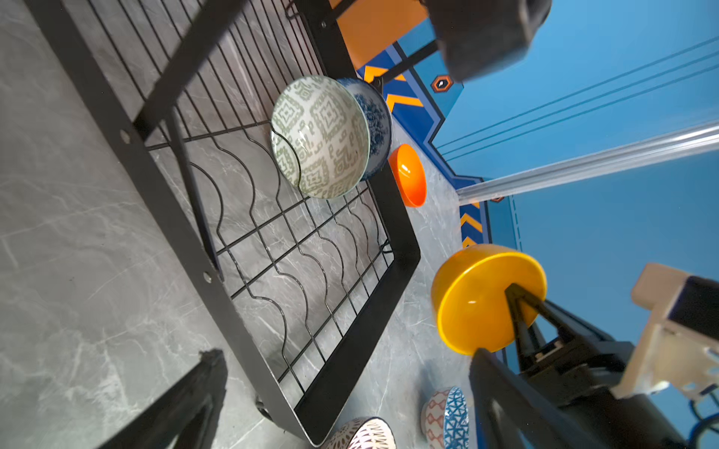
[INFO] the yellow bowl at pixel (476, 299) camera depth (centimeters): 28.7
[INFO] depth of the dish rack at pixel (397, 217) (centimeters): 40.6
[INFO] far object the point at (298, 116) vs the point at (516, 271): point at (298, 116)
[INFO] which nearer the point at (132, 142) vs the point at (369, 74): point at (132, 142)
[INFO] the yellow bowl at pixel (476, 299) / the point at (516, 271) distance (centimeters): 5.5
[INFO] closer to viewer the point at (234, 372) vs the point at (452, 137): point at (234, 372)
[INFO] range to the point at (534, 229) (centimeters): 75.5
